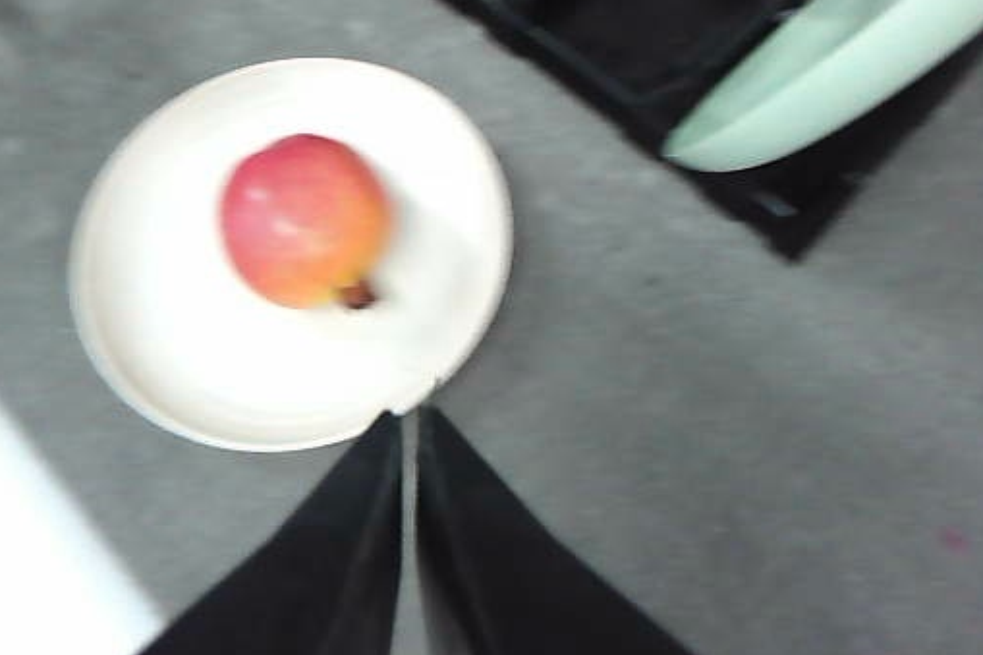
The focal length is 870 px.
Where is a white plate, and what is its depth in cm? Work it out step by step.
Location: (238, 371)
Edges: (72, 254), (510, 254)
Size in pixels = 510 - 72 = 438 px
Actual size ≈ 20.5 cm
Depth = focal length · actual size / size in pixels = 870 · 20.5 / 438 = 40.7 cm
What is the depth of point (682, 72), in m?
0.45
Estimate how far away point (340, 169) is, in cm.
38.4
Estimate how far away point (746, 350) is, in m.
0.40
